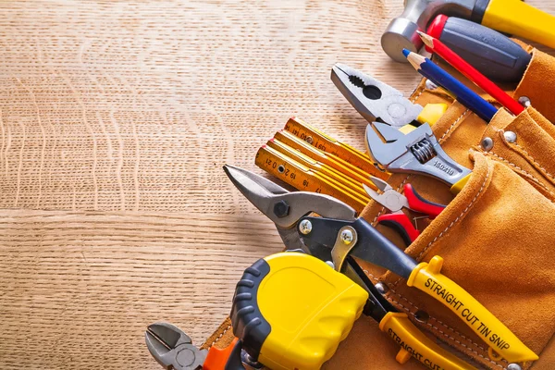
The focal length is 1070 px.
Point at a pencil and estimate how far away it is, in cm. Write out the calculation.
Pixel: (472, 73)
Edge pixels: (417, 30), (521, 112)
Size in the image = √((521 - 417)² + (112 - 30)²) = 132 px
Real size ≈ 9.2 cm
Depth = focal length × real size / size in the image = 1070 × 9.2 / 132 = 74.6 cm
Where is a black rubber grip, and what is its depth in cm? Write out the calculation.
Pixel: (250, 310)
Edge pixels: (249, 353), (256, 261)
Size in the image = √((256 - 249)² + (353 - 261)²) = 92 px
Real size ≈ 5.4 cm
Depth = focal length × real size / size in the image = 1070 × 5.4 / 92 = 62.8 cm
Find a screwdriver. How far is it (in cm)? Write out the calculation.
Pixel: (482, 48)
Edge pixels: (432, 22), (524, 70)
Size in the image = √((524 - 432)² + (70 - 22)²) = 104 px
Real size ≈ 7.5 cm
Depth = focal length × real size / size in the image = 1070 × 7.5 / 104 = 77.2 cm
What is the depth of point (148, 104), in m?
0.819
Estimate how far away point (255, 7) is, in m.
0.879
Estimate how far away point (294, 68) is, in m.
0.840
